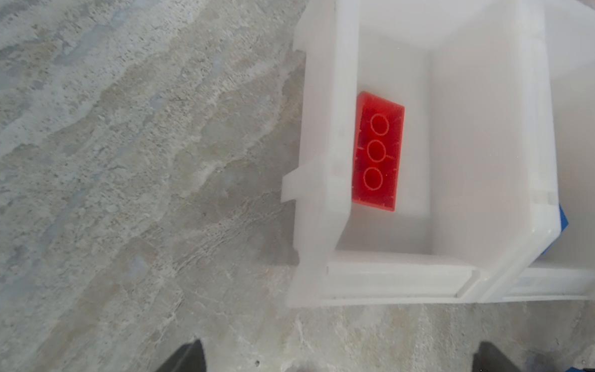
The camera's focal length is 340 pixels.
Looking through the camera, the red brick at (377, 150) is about 20.4 cm away.
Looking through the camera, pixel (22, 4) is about 17.9 cm away.
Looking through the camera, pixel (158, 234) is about 18.5 cm away.
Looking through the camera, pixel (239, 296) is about 19.2 cm away.
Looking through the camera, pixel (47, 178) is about 17.4 cm away.
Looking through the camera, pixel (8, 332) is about 16.5 cm away.
